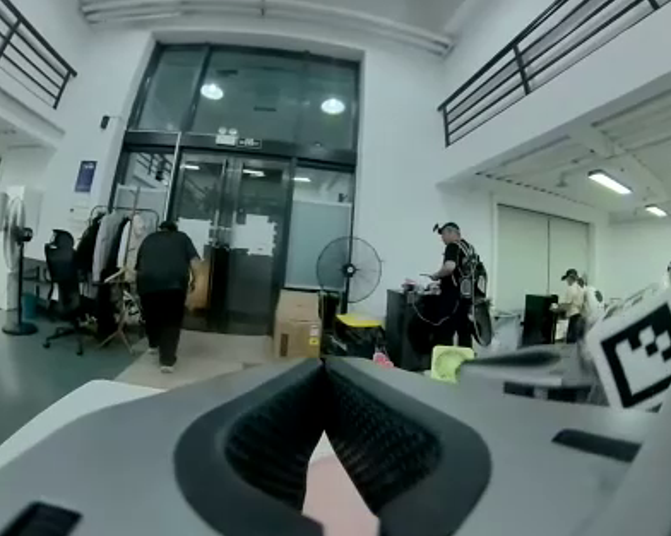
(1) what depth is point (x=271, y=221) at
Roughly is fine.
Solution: 143in
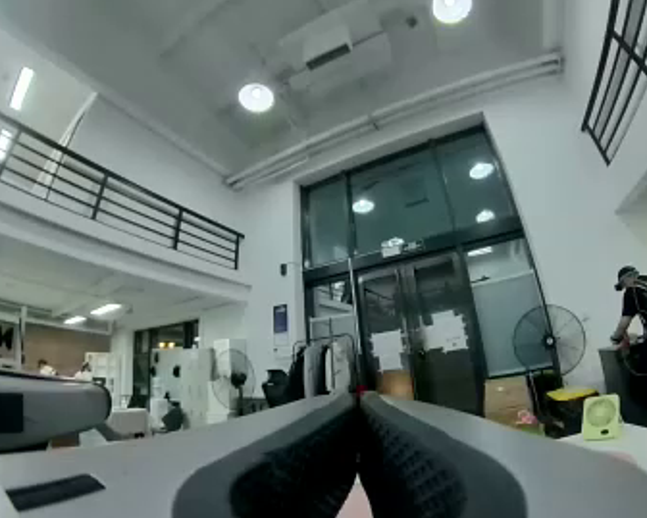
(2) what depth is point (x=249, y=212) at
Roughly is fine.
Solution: 246in
